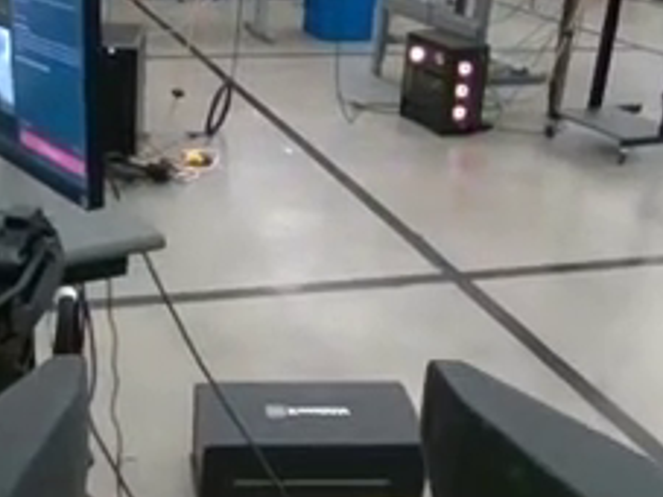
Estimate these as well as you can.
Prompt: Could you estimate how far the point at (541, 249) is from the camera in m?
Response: 4.06

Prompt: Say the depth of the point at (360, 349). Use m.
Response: 3.13

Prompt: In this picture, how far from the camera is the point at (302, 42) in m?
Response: 6.87

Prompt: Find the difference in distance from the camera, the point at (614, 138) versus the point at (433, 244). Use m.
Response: 1.26

